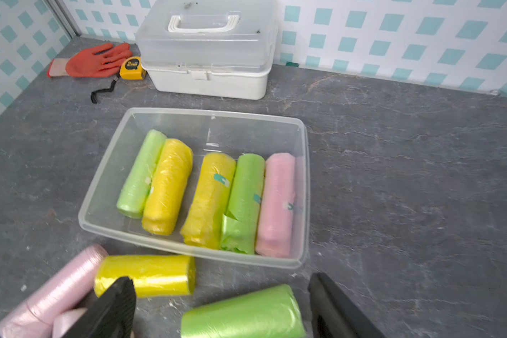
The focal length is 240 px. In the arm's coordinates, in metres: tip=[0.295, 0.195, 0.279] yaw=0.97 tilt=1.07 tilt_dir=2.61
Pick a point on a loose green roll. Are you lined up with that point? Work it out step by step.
Loose green roll: at (242, 322)
Where the gripper would land, going straight down: (244, 322)
Gap right in the picture ≈ -0.001 m
Gap up in the picture ≈ 0.000 m
Picture right, in the arm's axes = (cos(yaw), sin(yaw)) = (cos(0.97), sin(0.97)) = (0.565, 0.825)
Picture up, in the arm's axes = (-sin(yaw), cos(yaw)) = (-0.825, 0.565)
Move = gap right × picture right + gap up × picture up = -0.001 × (0.565, 0.825) + 0.000 × (-0.825, 0.565) = (-0.001, -0.001) m
Target = tip + move = (0.295, 0.195) + (-0.001, -0.001) = (0.294, 0.194) m
Length of the move = √((-0.001)² + (-0.001)²) = 0.001 m
Lined up (within 0.02 m)? 0.001 < 0.02, so yes
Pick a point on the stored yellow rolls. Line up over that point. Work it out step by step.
Stored yellow rolls: at (168, 188)
Where the gripper would land, going straight down: (244, 322)
Gap right in the picture ≈ -0.112 m
Gap up in the picture ≈ 0.165 m
Picture right, in the arm's axes = (cos(yaw), sin(yaw)) = (cos(0.97), sin(0.97)) = (0.565, 0.825)
Picture up, in the arm's axes = (-sin(yaw), cos(yaw)) = (-0.825, 0.565)
Move = gap right × picture right + gap up × picture up = -0.112 × (0.565, 0.825) + 0.165 × (-0.825, 0.565) = (-0.199, 0.001) m
Target = tip + move = (0.295, 0.195) + (-0.199, 0.001) = (0.096, 0.196) m
Length of the move = √((-0.199)² + 0.001²) = 0.199 m
Lined up to begin with (within 0.02 m)? 0.199 ≥ 0.02, so no
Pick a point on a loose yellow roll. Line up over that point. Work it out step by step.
Loose yellow roll: at (147, 276)
Where the gripper would land, going straight down: (244, 322)
Gap right in the picture ≈ -0.124 m
Gap up in the picture ≈ 0.046 m
Picture right, in the arm's axes = (cos(yaw), sin(yaw)) = (cos(0.97), sin(0.97)) = (0.565, 0.825)
Picture up, in the arm's axes = (-sin(yaw), cos(yaw)) = (-0.825, 0.565)
Move = gap right × picture right + gap up × picture up = -0.124 × (0.565, 0.825) + 0.046 × (-0.825, 0.565) = (-0.108, -0.076) m
Target = tip + move = (0.295, 0.195) + (-0.108, -0.076) = (0.187, 0.119) m
Length of the move = √((-0.108)² + (-0.076)²) = 0.132 m
Lined up to begin with (within 0.02 m)? 0.132 ≥ 0.02, so no
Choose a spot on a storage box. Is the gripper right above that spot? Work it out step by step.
Storage box: at (210, 114)
Where the gripper would land, going straight down: (244, 322)
Gap right in the picture ≈ -0.042 m
Gap up in the picture ≈ 0.266 m
Picture right, in the arm's axes = (cos(yaw), sin(yaw)) = (cos(0.97), sin(0.97)) = (0.565, 0.825)
Picture up, in the arm's axes = (-sin(yaw), cos(yaw)) = (-0.825, 0.565)
Move = gap right × picture right + gap up × picture up = -0.042 × (0.565, 0.825) + 0.266 × (-0.825, 0.565) = (-0.243, 0.116) m
Target = tip + move = (0.295, 0.195) + (-0.243, 0.116) = (0.052, 0.311) m
Length of the move = √((-0.243)² + 0.116²) = 0.269 m
Lined up (within 0.02 m)? 0.269 ≥ 0.02, so no
